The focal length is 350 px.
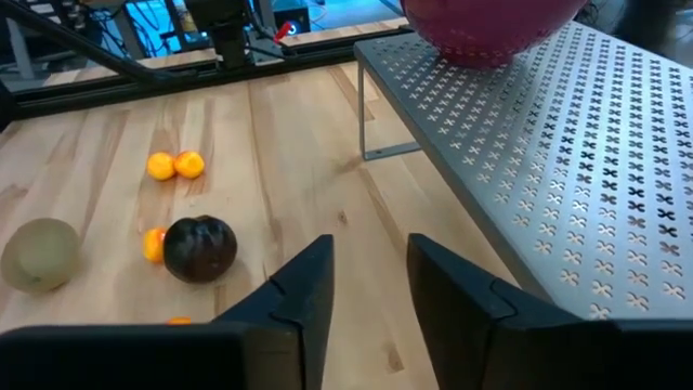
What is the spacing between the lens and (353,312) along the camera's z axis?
0.284 m

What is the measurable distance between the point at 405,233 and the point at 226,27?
0.454 m

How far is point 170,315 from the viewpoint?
0.292m

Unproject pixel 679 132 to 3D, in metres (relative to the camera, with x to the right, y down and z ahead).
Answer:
(0.200, -0.037, 0.206)

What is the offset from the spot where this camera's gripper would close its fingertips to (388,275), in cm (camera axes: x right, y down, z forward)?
(2.9, 5.3, 19.8)

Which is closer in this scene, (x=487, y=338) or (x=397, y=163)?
(x=487, y=338)

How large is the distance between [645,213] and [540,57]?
0.184 metres

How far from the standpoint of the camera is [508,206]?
17.2 centimetres

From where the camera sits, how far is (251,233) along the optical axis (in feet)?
1.158

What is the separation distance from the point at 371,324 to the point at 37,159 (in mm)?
512

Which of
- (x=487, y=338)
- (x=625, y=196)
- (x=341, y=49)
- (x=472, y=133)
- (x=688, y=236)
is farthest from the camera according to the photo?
(x=341, y=49)

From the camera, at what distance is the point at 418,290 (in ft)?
0.309

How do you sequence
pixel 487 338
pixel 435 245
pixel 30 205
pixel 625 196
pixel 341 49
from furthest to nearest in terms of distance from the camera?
pixel 341 49 > pixel 30 205 > pixel 625 196 > pixel 435 245 > pixel 487 338

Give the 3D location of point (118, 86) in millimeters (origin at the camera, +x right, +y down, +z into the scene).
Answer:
(-384, -185, 593)

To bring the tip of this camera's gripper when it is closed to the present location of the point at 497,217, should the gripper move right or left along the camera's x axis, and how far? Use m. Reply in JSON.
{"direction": "right", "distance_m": 0.063}

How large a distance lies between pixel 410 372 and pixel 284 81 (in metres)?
0.507

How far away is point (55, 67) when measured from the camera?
1863 millimetres

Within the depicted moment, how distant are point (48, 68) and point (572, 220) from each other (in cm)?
245.9

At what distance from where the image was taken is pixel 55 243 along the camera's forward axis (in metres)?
0.305

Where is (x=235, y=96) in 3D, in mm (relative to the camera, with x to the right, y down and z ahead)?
(-179, -162, 579)

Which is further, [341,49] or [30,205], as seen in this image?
[341,49]

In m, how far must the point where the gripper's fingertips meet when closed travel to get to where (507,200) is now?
0.098

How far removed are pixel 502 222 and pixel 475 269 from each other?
96 millimetres

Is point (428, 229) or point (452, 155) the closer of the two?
point (452, 155)

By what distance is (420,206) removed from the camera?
1.201 ft

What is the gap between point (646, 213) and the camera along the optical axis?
0.532ft

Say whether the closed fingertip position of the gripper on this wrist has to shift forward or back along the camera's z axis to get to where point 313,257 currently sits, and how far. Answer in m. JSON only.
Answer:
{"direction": "back", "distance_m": 0.023}
